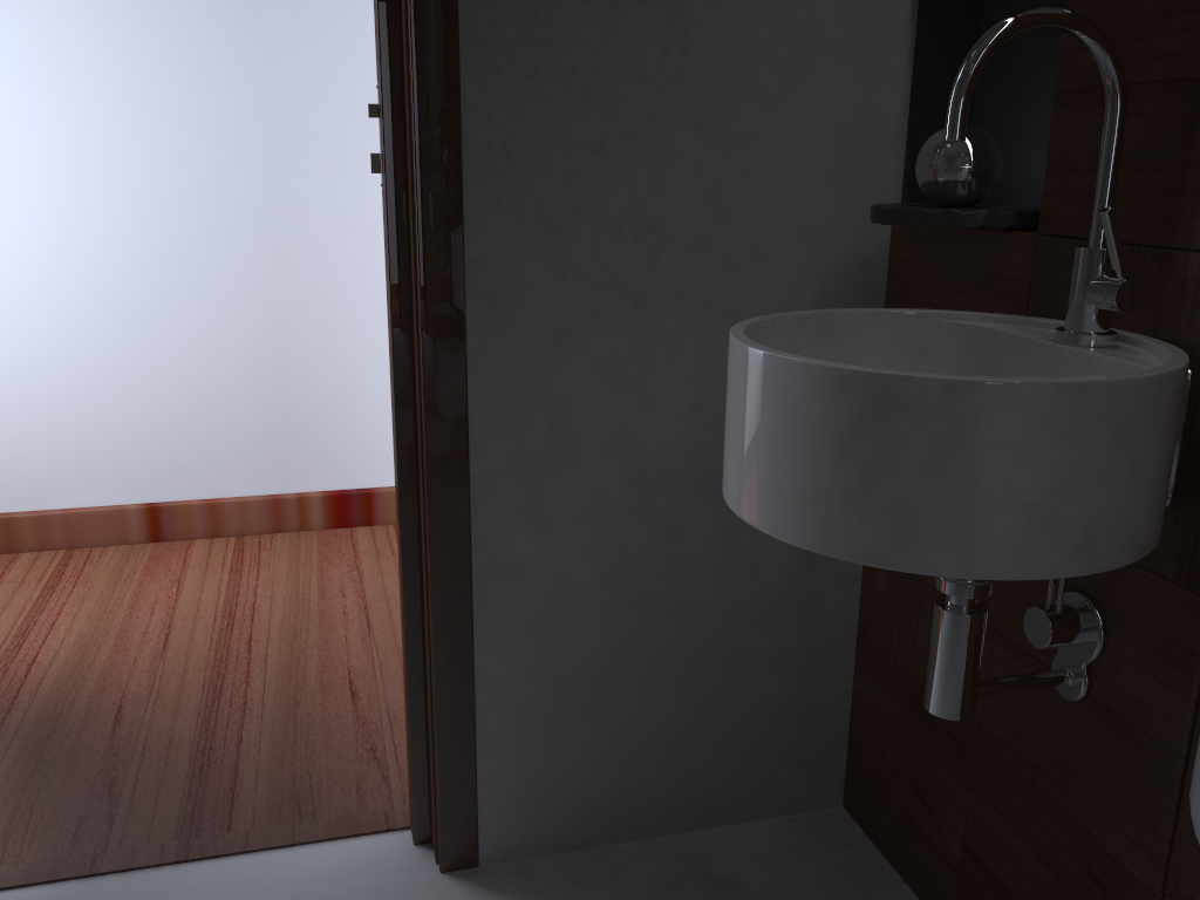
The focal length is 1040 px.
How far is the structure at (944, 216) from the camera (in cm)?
131.6
